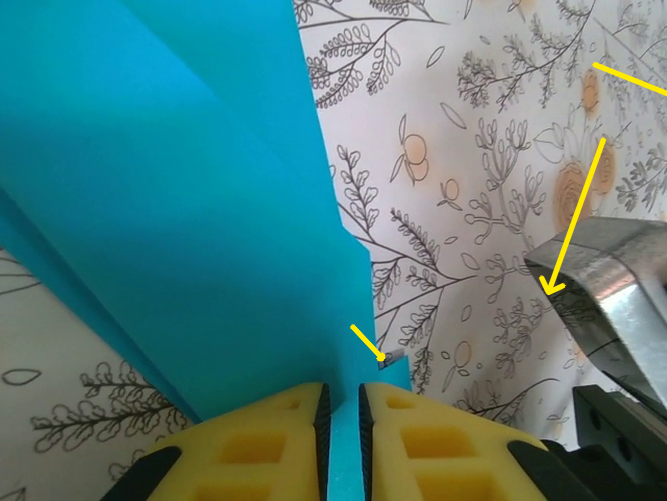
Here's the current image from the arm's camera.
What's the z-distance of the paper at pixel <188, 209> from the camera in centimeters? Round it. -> 7cm
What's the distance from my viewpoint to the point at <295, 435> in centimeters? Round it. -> 7cm
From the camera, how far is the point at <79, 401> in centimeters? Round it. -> 7cm
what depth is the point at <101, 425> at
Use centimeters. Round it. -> 7cm
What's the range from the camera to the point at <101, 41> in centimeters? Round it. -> 6cm
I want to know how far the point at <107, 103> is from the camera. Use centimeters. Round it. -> 7cm
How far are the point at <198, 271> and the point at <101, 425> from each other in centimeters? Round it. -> 3cm
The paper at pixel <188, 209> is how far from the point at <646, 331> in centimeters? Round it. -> 9cm
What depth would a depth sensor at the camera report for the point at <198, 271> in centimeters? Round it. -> 8cm
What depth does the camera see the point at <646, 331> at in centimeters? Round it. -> 8cm
